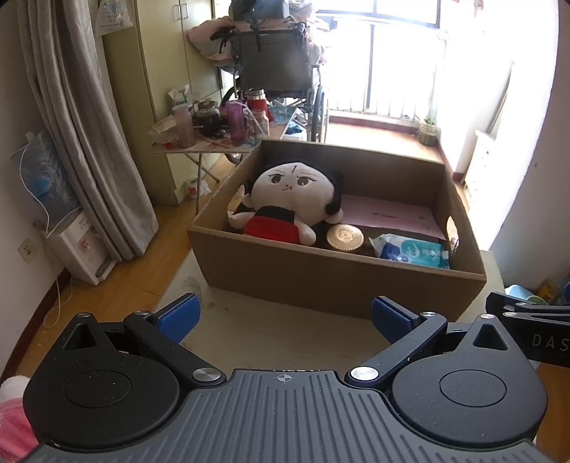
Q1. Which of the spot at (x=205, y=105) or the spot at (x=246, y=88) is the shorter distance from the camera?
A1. spot at (x=205, y=105)

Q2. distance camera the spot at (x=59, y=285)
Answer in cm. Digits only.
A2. 103

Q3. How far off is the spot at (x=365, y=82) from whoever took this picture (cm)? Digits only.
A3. 209

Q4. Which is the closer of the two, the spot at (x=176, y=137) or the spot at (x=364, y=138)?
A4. spot at (x=176, y=137)

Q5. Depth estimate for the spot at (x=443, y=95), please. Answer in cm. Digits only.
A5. 183

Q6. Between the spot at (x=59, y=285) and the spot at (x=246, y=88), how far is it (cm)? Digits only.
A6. 158

